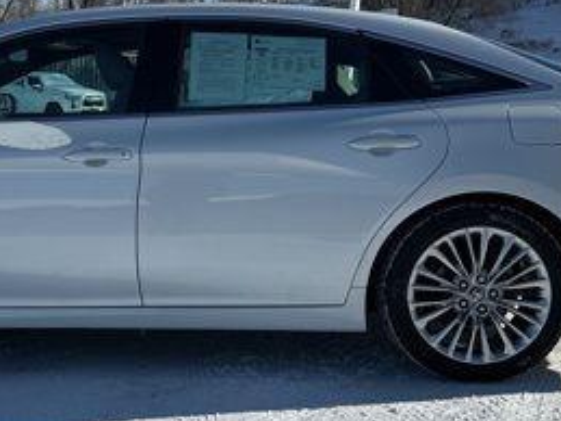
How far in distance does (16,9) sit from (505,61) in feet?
192

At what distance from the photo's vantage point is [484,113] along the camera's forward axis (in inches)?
157

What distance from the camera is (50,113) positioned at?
3.85 metres

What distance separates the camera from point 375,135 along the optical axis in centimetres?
392

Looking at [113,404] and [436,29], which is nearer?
[113,404]

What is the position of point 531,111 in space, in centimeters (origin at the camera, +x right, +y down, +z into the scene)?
(99, -40, 402)

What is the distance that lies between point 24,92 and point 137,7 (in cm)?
61

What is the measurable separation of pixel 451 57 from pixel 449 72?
68 mm

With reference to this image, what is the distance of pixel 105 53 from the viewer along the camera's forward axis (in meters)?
3.97

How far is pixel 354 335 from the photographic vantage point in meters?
4.76

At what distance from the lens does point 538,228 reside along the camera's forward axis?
4028 millimetres

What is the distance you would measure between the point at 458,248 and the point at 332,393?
2.55ft

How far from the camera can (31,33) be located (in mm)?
3948

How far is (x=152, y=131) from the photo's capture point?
3.82m

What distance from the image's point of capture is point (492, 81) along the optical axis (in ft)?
13.4

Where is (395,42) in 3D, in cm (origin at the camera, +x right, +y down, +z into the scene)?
(47, -70, 409)

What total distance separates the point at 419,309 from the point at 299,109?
94cm

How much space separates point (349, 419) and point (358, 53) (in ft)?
4.93

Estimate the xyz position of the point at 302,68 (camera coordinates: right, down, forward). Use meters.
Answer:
(0.08, -0.59, 4.03)
